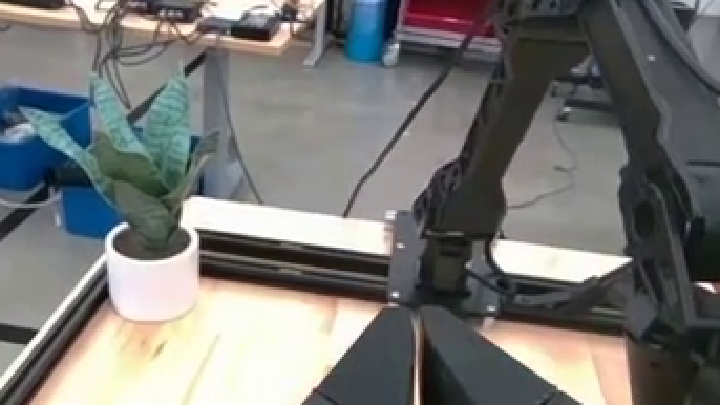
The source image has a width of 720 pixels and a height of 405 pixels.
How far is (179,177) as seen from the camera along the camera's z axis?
653 mm

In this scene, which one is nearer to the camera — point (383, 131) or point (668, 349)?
point (668, 349)

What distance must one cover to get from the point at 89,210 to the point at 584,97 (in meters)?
2.990

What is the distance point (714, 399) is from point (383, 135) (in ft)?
10.997

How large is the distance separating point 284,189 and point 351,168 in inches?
15.44

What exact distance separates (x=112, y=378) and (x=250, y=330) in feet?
0.483

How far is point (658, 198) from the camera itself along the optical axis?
319 mm

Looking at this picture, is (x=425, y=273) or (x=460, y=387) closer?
(x=460, y=387)

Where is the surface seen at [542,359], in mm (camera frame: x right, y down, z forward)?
(194, 168, 718)

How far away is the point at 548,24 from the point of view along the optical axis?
1.629ft

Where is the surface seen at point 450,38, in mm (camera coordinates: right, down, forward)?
(603, -1094, 4592)

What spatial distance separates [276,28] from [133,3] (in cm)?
45.7

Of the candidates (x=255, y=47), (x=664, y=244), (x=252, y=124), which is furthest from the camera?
(x=252, y=124)

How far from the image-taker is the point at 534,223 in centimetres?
286.3

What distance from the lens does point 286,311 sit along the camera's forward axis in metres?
0.747

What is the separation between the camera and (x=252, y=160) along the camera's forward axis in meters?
3.169

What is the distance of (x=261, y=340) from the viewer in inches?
27.49

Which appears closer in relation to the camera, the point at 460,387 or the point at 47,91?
the point at 460,387

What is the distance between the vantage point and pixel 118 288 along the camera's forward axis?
0.695 metres

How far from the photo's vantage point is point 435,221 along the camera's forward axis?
71.7cm

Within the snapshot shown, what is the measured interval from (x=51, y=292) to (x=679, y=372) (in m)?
2.111

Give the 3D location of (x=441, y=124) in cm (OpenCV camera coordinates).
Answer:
(45.6, -43.2, 382.2)

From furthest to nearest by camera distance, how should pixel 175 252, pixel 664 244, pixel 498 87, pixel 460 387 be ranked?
pixel 175 252, pixel 498 87, pixel 664 244, pixel 460 387
